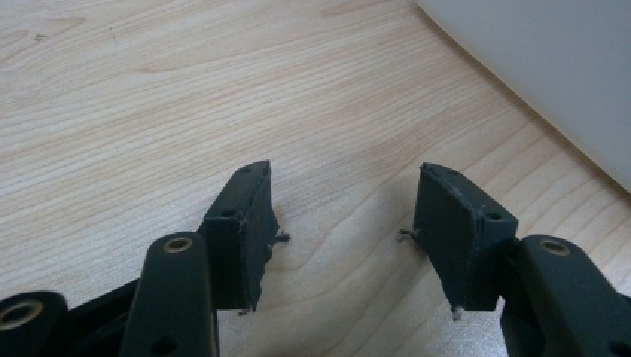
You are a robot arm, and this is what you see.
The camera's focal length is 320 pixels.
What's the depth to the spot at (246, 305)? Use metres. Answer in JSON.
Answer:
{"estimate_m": 0.072}
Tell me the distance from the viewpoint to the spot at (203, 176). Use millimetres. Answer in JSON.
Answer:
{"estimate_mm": 117}
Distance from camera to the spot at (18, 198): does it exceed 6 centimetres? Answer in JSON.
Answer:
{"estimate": true}
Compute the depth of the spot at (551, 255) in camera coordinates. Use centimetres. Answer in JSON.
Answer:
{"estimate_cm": 6.3}
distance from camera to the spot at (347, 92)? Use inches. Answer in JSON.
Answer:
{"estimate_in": 5.4}
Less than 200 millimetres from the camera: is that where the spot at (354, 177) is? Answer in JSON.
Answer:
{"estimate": true}
